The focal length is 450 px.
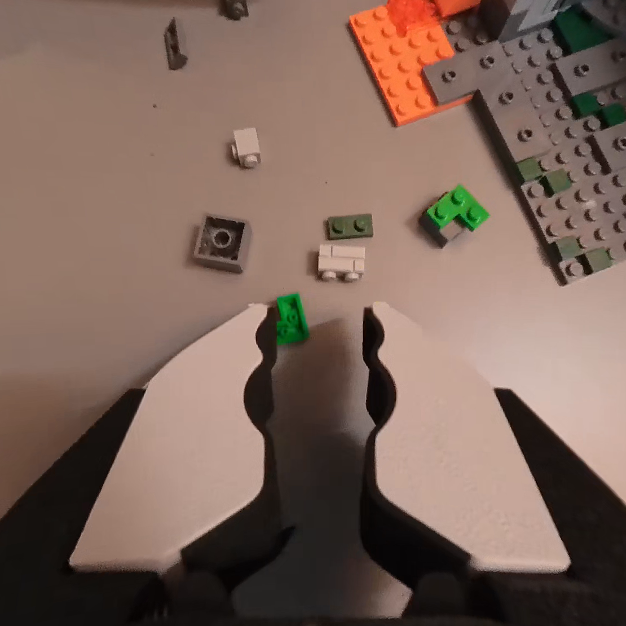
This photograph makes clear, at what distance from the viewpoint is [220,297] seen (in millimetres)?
165

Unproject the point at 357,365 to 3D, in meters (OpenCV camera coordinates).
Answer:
(0.016, 0.019, 0.160)

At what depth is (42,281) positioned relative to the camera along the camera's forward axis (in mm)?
166

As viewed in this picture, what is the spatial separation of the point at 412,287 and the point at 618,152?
3.63 inches

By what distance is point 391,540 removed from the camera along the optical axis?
6.9 centimetres

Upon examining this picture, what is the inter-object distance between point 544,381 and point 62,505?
0.152 metres

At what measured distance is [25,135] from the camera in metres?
0.177

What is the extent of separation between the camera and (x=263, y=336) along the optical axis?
0.375 feet

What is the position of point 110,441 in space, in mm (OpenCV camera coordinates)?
(-36, 24, 81)

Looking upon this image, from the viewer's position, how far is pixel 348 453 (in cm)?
15.4

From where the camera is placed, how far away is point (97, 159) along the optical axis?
175 millimetres

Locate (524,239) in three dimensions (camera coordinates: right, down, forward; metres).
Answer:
(0.079, -0.026, 0.170)

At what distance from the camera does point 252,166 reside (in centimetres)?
17.4

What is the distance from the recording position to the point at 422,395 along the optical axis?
0.298 feet
